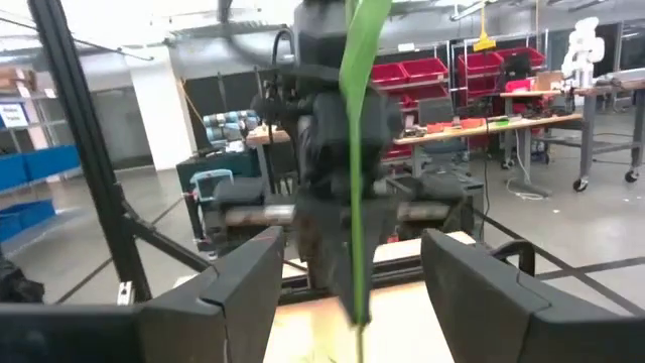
From where this photo was taken, how far away is the surface at (189, 212), in metres?
2.70 m

Find the distance between the surface at (189, 212) and the surface at (89, 126). (in metres)
2.30 m

I need to know if the surface at (244, 168) is closer than 2 m to the camera.
no

When you look at this picture and think about how far things are from the camera, which would you say is nearer, the surface at (248, 130) or the surface at (165, 52)?
the surface at (248, 130)

camera to the surface at (187, 182) distance pls
(in metres)
2.62 m

The surface at (252, 161) and the surface at (89, 126): which of them is farther from the lens?
the surface at (252, 161)

